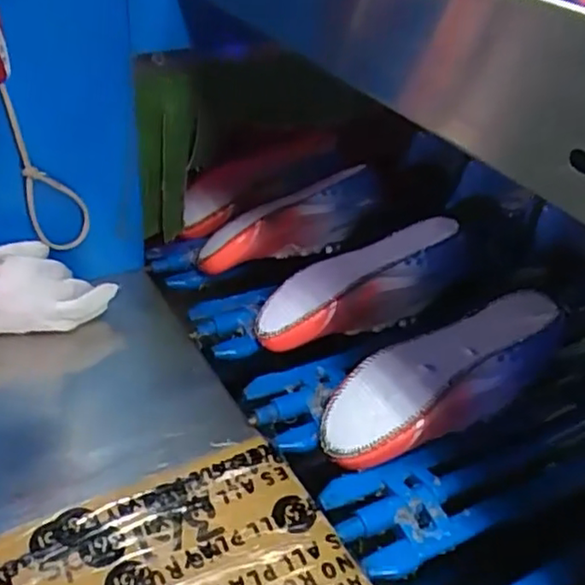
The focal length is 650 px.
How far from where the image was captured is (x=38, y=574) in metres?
0.443

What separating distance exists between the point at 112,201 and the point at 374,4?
368mm

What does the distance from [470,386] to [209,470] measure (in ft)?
0.816

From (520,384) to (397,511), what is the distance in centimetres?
20.4

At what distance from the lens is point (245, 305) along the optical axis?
2.448 feet

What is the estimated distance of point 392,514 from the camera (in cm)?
54.9

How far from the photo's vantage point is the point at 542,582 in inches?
20.52

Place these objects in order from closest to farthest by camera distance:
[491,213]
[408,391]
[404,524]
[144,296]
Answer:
[404,524]
[408,391]
[144,296]
[491,213]

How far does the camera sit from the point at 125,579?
448mm

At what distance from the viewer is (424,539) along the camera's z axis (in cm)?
54.2

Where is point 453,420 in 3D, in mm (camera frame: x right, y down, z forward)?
(148, 119, 611)

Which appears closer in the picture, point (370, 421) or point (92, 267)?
point (370, 421)

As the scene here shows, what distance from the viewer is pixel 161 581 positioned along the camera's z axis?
0.451m

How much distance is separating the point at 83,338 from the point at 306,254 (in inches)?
11.52

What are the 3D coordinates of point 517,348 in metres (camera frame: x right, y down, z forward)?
(0.207, 0.053, 0.617)

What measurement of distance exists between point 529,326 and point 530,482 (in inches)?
5.55

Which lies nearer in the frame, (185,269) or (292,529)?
(292,529)

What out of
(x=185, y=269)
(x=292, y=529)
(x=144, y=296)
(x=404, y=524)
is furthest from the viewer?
(x=185, y=269)

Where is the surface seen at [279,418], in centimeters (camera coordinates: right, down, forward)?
(-1.3, 12.3, 63.0)

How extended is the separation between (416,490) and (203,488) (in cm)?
19.2

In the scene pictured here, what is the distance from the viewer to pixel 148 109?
686 mm

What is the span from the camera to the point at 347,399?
616mm

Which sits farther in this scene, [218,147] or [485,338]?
[218,147]
